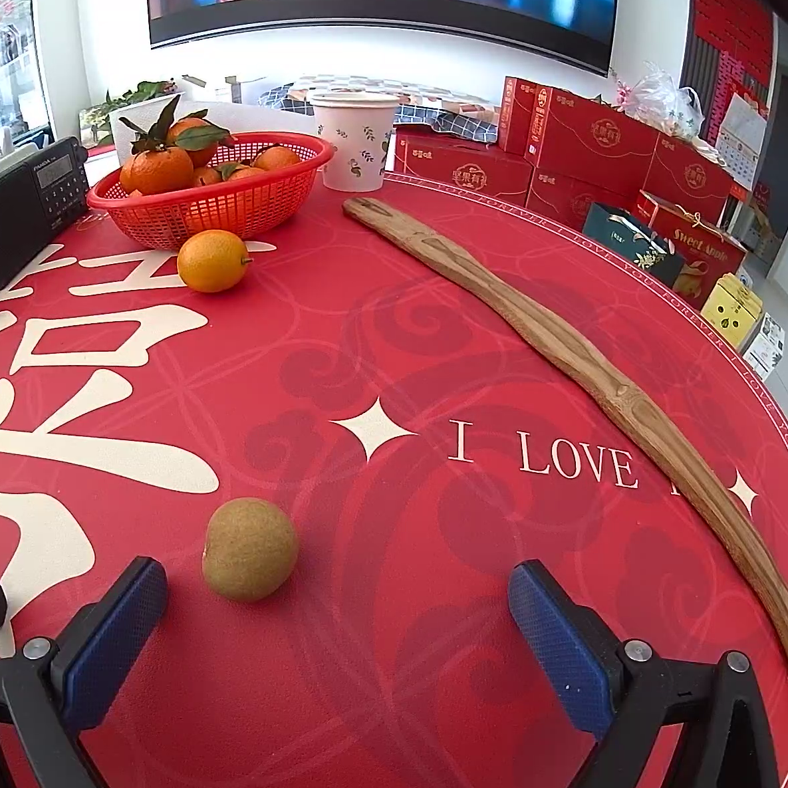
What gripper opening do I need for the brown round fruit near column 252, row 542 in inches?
0.9

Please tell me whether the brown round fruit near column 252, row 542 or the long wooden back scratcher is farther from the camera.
long wooden back scratcher

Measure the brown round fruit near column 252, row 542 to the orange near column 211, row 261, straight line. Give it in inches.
5.6

